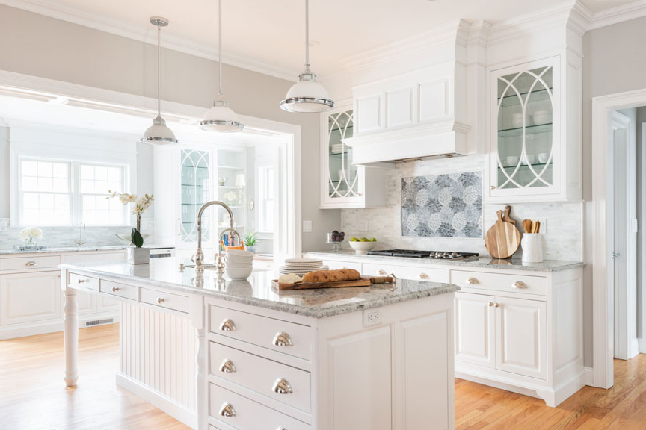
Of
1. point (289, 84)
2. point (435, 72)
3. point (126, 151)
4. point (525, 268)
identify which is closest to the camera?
point (525, 268)

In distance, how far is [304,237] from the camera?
504 cm

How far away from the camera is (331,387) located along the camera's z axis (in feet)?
6.05

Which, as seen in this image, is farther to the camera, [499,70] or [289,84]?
[289,84]

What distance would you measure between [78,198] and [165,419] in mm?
4535

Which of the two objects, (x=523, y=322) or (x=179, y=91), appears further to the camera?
(x=179, y=91)

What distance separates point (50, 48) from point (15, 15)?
0.89 ft

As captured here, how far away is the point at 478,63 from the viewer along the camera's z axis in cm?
383

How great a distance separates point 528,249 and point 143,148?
559 centimetres

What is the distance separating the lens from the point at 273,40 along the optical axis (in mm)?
4088

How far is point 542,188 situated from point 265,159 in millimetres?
4766

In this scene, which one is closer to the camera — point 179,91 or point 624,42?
point 624,42

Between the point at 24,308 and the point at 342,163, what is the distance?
3.81 m

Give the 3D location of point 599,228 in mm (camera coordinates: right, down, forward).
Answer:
(1998, 100, 3461)

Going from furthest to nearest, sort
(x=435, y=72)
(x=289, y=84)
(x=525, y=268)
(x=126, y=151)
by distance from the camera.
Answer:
(x=126, y=151)
(x=289, y=84)
(x=435, y=72)
(x=525, y=268)

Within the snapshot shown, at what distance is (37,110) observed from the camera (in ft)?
18.2

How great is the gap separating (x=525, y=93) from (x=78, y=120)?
512cm

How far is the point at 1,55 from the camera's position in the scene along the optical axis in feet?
10.8

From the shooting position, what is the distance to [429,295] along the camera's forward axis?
2.24 m

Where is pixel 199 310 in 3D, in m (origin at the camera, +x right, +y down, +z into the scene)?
(-0.59, 0.46, 2.35)

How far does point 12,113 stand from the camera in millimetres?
5697

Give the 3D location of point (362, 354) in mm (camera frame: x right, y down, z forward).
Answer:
(161, 572, 1976)

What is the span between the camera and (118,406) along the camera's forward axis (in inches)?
129
